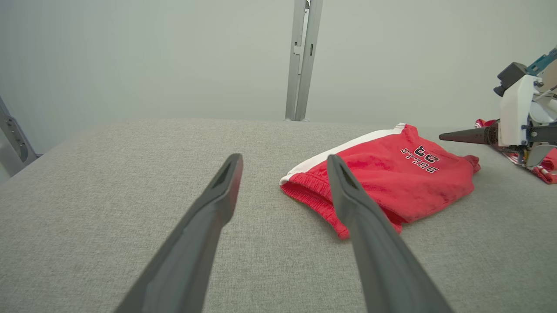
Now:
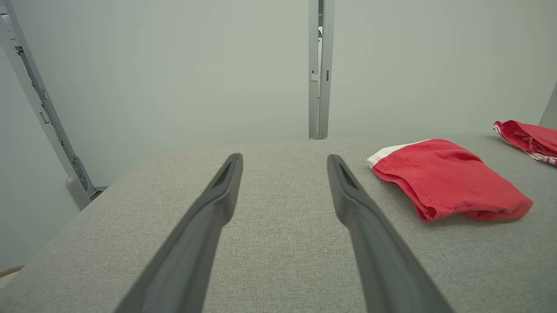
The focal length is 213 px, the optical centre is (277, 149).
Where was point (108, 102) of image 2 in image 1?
[48, 54]
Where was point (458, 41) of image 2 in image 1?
[450, 30]
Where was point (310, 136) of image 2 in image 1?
[287, 115]
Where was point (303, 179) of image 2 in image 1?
[272, 169]
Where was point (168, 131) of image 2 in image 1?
[123, 95]
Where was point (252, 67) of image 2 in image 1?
[226, 29]
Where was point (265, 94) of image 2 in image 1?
[240, 63]
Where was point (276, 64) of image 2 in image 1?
[255, 29]
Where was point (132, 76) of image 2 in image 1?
[78, 24]
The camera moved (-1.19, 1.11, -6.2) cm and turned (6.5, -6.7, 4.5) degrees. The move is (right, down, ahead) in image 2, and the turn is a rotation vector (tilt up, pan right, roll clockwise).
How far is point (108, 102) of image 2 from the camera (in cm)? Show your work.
Same point in image 1: (48, 54)
Lens distortion: too large to triangulate
Estimated depth ≈ 79.1 cm
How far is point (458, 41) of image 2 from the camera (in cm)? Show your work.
Same point in image 1: (450, 30)
Lens distortion: too large to triangulate
Estimated depth ≈ 72.0 cm
